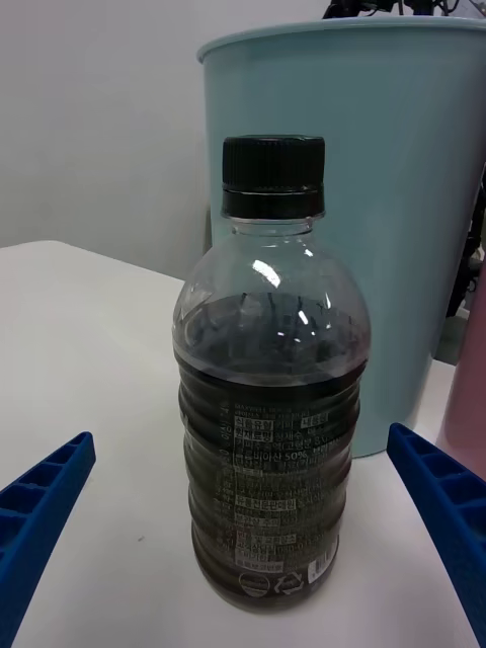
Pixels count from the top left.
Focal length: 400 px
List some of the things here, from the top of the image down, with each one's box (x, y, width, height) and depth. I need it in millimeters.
1. light blue bin: [198, 17, 288, 439]; 155 mm
2. clear plastic bottle: [173, 137, 197, 471]; 112 mm

